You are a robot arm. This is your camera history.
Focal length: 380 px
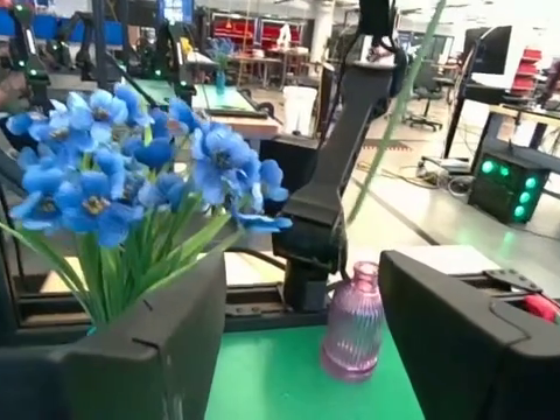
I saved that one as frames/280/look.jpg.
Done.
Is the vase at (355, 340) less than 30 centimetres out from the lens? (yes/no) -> No.
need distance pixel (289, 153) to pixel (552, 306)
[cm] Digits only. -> 199.2
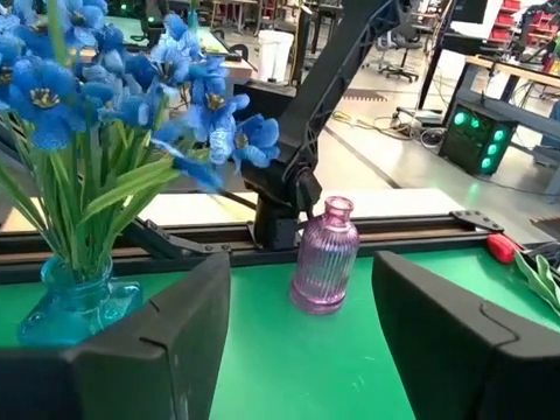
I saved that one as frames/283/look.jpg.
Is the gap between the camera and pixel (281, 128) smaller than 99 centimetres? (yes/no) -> Yes.
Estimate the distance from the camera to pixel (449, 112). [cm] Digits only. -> 356.8
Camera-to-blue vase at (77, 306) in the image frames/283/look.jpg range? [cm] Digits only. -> 24.5
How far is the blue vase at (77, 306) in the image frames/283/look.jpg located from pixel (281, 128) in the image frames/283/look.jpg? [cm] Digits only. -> 29.1
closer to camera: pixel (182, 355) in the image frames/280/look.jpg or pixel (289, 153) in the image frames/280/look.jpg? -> pixel (182, 355) in the image frames/280/look.jpg
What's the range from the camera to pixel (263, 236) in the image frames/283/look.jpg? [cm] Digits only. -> 48.4
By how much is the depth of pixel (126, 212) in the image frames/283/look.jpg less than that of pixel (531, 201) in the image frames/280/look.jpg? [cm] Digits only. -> 286.9
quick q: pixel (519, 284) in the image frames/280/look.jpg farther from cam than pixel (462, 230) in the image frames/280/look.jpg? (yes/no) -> No.
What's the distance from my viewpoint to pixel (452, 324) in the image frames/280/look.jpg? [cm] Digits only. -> 7.3
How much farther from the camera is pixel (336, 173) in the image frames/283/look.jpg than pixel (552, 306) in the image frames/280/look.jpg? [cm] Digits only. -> 225.7
